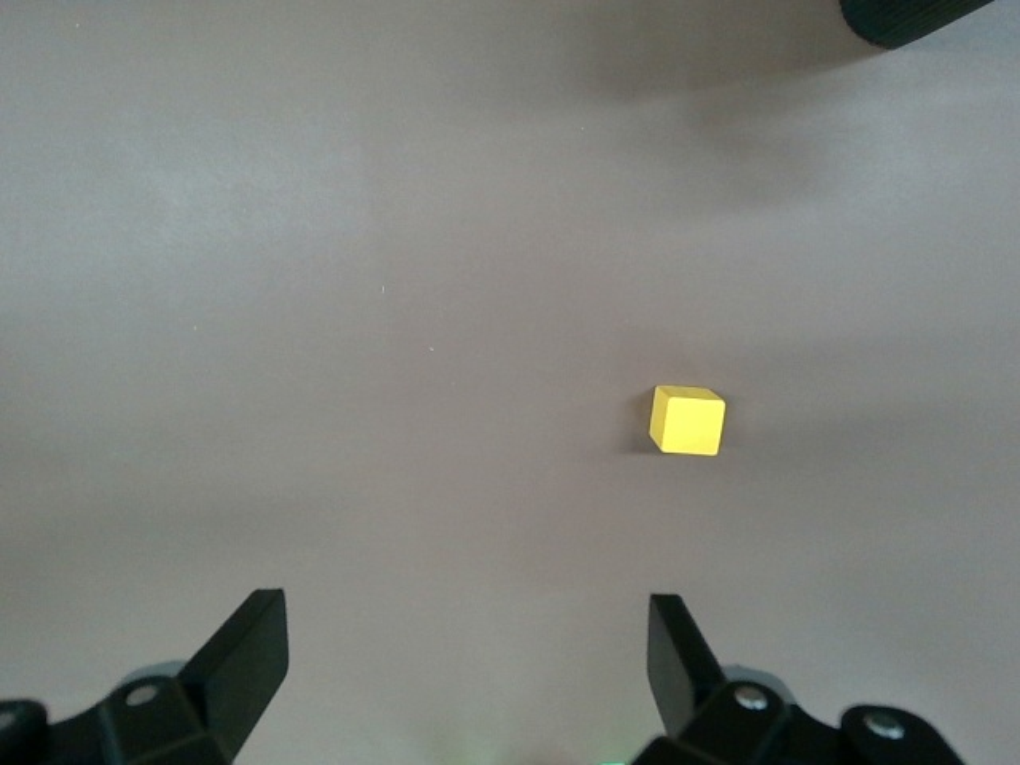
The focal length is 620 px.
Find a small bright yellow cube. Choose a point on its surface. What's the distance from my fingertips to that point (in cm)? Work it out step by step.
Where the fingertips would meet: pixel (473, 609), depth ≈ 16.4 cm
Small bright yellow cube: pixel (689, 415), depth ≈ 50.6 cm
Forward = object depth - fingertip depth = 50.6 - 16.4 = 34.2 cm
Right of the fingertips ≈ 15.4 cm
Down from the fingertips ≈ -3.5 cm
Straight-line distance = √(forward² + right² + down²) = √(34.2² + 15.4² + (-3.5)²) = 37.7 cm
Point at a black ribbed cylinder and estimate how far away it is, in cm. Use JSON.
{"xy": [886, 31], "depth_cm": 46.3}
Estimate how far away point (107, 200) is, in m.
0.522
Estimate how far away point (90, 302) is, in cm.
54.1
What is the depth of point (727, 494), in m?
0.583
